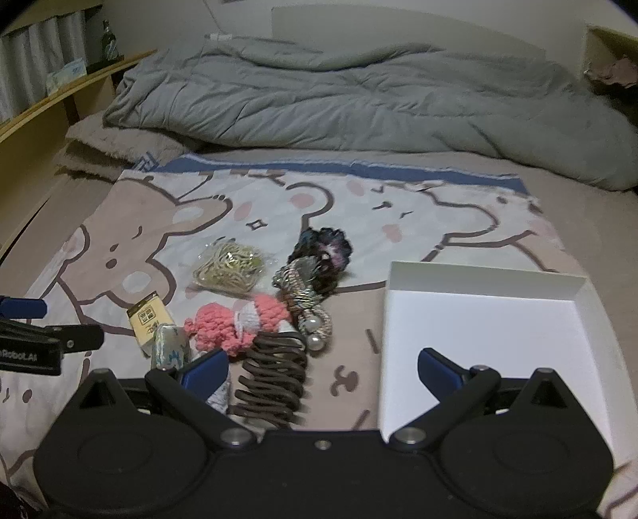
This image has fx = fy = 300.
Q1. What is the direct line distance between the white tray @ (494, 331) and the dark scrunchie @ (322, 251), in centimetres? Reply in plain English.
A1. A string stretched from the white tray @ (494, 331) to the dark scrunchie @ (322, 251) would measure 24.1 cm.

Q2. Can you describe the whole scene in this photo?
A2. A black gripper with blue-tipped fingers is held over a bed spread with a cloth printed with cartoon animals. Several small items, including hair accessories and a bag of thin bands, lie in the middle next to an empty white box. A rumpled grey duvet is at the back, with a wooden shelf on the left.

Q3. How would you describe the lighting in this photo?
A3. Soft and somewhat dim

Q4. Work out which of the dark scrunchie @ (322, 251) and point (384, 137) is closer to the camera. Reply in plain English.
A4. Checking the dark scrunchie @ (322, 251) against point (384, 137), the one with less depth is the dark scrunchie @ (322, 251).

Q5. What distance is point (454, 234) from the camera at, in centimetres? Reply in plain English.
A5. Measured from the camera, point (454, 234) is 45.1 cm away.

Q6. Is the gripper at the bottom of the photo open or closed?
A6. The gripper is open.

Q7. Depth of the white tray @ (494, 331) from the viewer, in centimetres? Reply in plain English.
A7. From the viewpoint of this photo, the white tray @ (494, 331) is 32.6 cm away.

